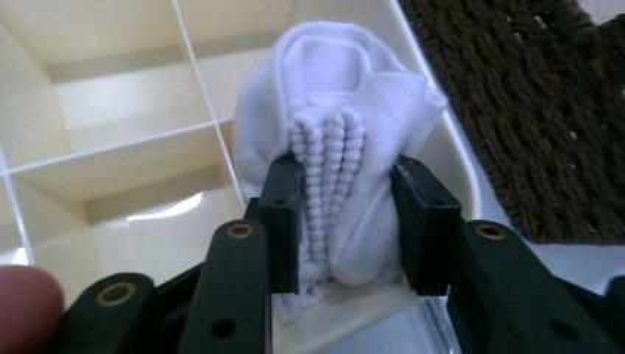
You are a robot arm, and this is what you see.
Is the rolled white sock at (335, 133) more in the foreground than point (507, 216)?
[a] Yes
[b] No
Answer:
a
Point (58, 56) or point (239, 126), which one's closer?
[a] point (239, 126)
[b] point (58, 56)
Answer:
a
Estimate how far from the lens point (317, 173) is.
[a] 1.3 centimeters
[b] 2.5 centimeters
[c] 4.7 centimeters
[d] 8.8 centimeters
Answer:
d
